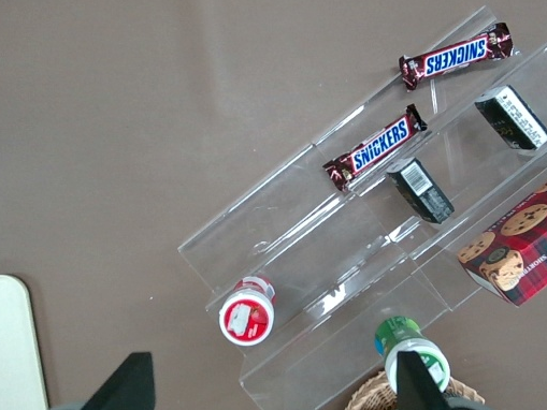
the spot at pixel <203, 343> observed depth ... 612 mm
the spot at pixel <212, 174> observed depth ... 595 mm
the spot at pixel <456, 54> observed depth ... 521 mm
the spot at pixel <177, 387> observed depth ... 618 mm
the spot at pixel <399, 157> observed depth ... 526 mm
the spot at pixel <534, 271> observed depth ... 334 mm
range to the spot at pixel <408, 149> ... 525 mm
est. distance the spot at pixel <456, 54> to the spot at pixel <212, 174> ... 353 mm
